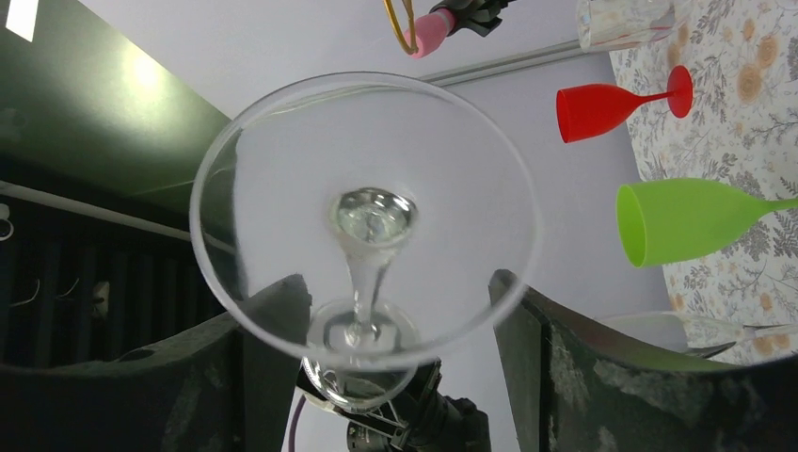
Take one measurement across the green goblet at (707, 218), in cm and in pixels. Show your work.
Physical size ~ 6.3 cm
Opposite edges: (703, 180), (712, 251)
Size in the image = sqrt((712 - 703)**2 + (251 - 180)**2) = 72 px
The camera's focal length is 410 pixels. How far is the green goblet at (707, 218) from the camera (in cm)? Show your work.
Depth = focal length * physical size / size in the image = 410 * 6.3 / 72 = 35.9 cm
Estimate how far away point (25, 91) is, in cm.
139.2
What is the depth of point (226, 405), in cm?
7.9
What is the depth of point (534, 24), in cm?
84.7
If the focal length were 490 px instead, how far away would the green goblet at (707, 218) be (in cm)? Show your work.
Depth = focal length * physical size / size in the image = 490 * 6.3 / 72 = 42.9 cm
